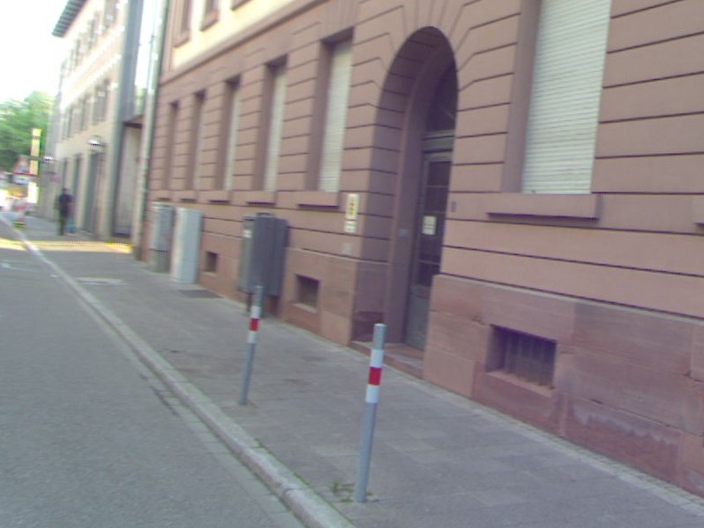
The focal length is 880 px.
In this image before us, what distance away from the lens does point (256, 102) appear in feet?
51.7

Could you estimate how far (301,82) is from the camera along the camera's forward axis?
1359cm

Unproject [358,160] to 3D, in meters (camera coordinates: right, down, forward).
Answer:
(0.11, -1.28, 11.30)

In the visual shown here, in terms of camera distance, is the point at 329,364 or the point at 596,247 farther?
the point at 329,364

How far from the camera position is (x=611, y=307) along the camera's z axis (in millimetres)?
6561

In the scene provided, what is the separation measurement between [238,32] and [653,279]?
1295cm

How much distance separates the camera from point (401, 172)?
1100cm

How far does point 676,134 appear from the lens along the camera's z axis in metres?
6.03

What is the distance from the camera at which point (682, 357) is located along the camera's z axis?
227 inches

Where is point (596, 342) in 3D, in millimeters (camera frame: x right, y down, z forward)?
(1874, 578, 6596)

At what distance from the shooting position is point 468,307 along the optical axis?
834 cm

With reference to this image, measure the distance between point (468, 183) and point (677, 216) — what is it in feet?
9.72

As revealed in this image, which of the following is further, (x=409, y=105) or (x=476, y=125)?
(x=409, y=105)

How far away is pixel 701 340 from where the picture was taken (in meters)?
5.60

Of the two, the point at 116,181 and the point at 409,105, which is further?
the point at 116,181

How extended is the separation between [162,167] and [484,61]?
15.9m

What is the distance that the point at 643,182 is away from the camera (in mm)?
6301

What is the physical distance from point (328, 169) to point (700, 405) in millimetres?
8050

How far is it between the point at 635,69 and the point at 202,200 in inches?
532

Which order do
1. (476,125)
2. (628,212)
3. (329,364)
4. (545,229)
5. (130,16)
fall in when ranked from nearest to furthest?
(628,212) → (545,229) → (476,125) → (329,364) → (130,16)

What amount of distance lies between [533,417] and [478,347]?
3.65 ft

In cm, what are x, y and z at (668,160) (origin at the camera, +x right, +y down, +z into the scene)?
(226, -71, 608)

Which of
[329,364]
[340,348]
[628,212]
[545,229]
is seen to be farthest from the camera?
[340,348]
